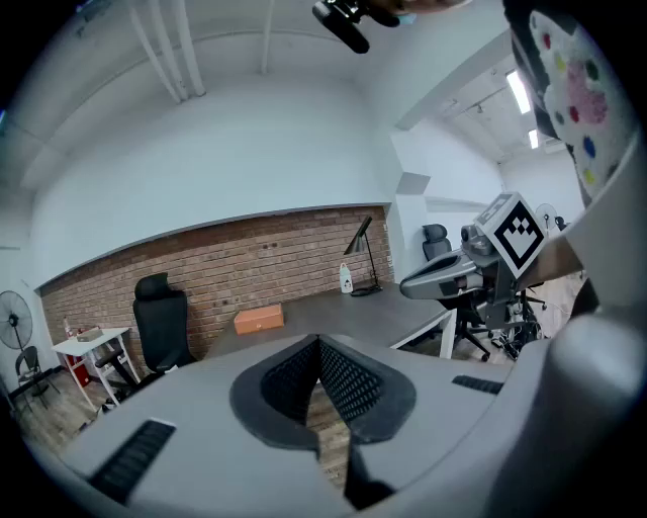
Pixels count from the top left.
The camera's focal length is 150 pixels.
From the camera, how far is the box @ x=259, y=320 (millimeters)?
718 millimeters.
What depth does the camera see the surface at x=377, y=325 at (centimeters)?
60.5 centimeters.
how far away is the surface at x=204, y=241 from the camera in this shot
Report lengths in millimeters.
994 millimeters.
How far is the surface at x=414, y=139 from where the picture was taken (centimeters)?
122.2 centimeters.
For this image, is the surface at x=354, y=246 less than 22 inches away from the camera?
No.
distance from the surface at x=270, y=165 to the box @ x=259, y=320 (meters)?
1.066 meters.
